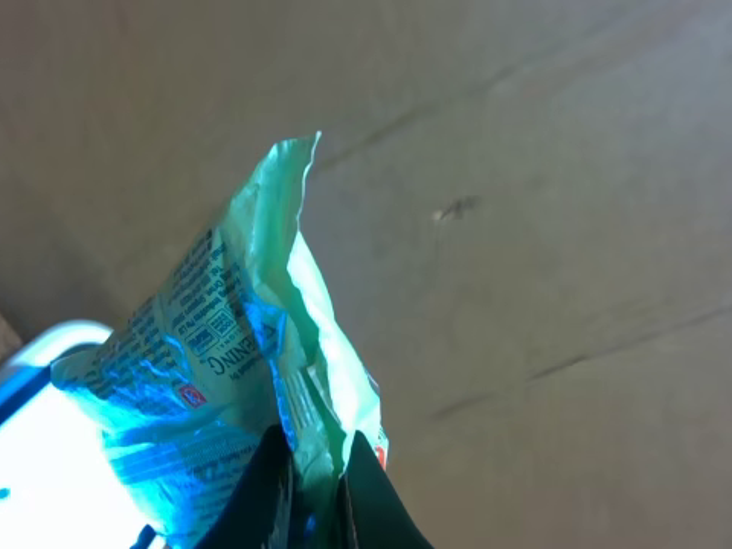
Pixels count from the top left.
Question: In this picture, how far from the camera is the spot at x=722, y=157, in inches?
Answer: Maybe 8.7 in.

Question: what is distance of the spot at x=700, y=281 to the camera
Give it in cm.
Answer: 23.9 cm, roughly.

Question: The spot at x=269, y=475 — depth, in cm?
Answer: Its depth is about 7.2 cm.

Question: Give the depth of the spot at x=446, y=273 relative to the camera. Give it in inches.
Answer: Its depth is about 9.3 in.

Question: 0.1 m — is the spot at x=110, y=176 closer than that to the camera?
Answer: nope

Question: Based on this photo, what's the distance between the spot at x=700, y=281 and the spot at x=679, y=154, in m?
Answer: I get 0.061 m.

